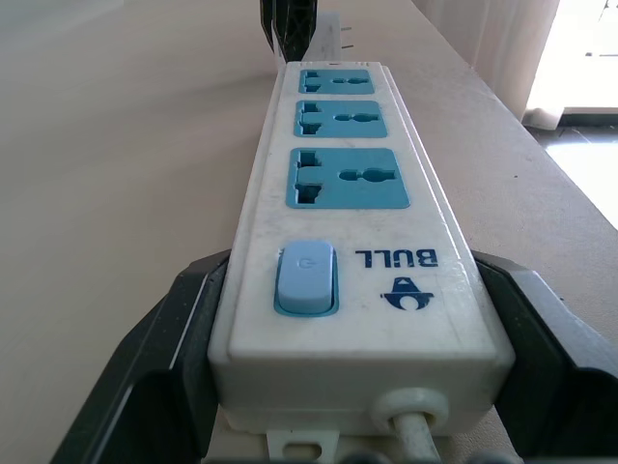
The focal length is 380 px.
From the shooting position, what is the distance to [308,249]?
80 mm

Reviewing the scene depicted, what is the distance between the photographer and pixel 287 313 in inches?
2.83

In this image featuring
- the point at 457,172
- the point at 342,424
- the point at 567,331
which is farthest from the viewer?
the point at 457,172

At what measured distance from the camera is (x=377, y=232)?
0.290 feet

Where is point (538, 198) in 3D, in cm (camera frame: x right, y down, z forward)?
(9.7, -1.5, 15.8)

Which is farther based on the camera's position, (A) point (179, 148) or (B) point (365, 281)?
(A) point (179, 148)

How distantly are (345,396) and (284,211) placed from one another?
1.81 inches

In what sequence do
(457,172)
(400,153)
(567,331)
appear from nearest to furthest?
(567,331), (400,153), (457,172)

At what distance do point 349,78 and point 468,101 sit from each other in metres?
0.102

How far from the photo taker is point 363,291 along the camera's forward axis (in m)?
0.076

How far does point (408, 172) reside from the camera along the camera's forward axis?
0.110 meters

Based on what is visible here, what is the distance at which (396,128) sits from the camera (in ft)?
0.438

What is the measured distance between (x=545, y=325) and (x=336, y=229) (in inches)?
1.80

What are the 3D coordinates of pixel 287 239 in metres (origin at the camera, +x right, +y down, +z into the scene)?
(-0.005, 0.001, 0.088)

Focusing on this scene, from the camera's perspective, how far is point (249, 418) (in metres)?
0.078

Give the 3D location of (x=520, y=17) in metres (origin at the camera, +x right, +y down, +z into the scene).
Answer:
(0.579, -0.585, 1.015)

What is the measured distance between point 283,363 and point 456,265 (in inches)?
1.62

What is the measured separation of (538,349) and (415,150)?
0.247 feet

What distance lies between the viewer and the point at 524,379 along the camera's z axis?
64 millimetres

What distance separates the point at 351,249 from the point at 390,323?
0.066 feet

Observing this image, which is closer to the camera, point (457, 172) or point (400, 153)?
point (400, 153)

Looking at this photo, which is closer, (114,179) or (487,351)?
(487,351)

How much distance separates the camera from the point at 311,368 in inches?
2.68
